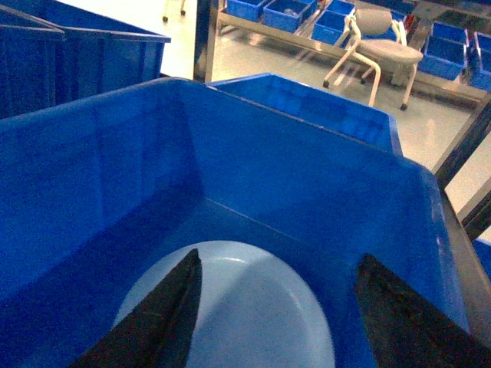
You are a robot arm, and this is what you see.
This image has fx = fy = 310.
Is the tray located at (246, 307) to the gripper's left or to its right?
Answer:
left
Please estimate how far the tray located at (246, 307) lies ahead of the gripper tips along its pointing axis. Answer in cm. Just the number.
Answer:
14.1
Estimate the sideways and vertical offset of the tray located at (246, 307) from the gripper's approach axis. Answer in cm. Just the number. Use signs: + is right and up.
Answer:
(-1.5, -19.8)
